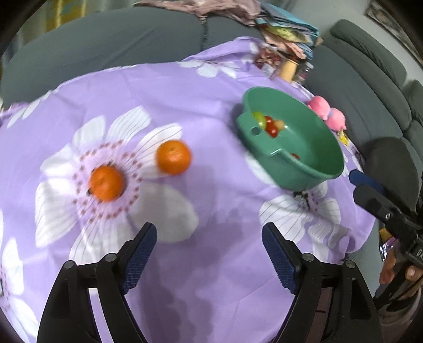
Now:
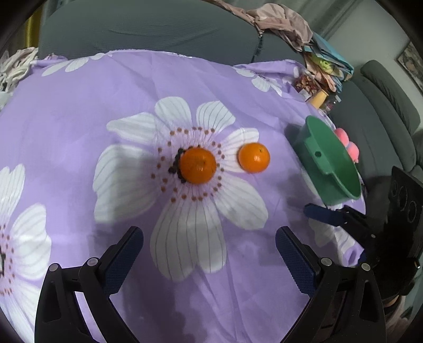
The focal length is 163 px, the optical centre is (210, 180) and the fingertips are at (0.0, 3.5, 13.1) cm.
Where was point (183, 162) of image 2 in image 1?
[90, 183]
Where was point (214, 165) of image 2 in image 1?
[121, 179]
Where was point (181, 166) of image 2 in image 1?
[91, 187]
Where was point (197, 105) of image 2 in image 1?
[114, 120]
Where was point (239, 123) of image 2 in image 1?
[155, 124]
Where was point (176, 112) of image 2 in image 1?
[91, 134]
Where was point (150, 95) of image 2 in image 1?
[76, 124]
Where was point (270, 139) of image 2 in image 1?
[200, 129]
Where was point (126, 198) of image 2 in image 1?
[52, 224]
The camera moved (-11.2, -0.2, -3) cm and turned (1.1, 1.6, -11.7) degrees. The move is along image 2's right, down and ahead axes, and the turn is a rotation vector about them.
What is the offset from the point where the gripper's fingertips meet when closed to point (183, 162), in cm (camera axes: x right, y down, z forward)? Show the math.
Match in image 1: (90, 183)
Lens distortion: too large to triangulate
Estimated depth ≈ 17.9 cm
Right of the camera ≈ -3.1 cm
Down from the camera ≈ -2.1 cm
From the fingertips = (right, down, depth) - fingertips = (-3.1, -2.1, 17.9) - (0.0, 3.5, 13.1) = (-3.1, -5.6, 4.8) cm
Would closing now pinch that exact spot? no
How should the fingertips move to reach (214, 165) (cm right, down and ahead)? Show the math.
Match in image 1: (121, 179)
Lens distortion: too large to triangulate
Estimated depth ≈ 18.6 cm
Right of the camera = (x - centre x) × depth / focal length = (214 - 210) × 18.6 / 163 = 0.5 cm
Down from the camera = (y - centre y) × depth / focal length = (165 - 180) × 18.6 / 163 = -1.7 cm
From the fingertips = (right, down, depth) - fingertips = (0.5, -1.7, 18.6) - (0.0, 3.5, 13.1) = (0.5, -5.2, 5.5) cm
Would closing now pinch that exact spot? no
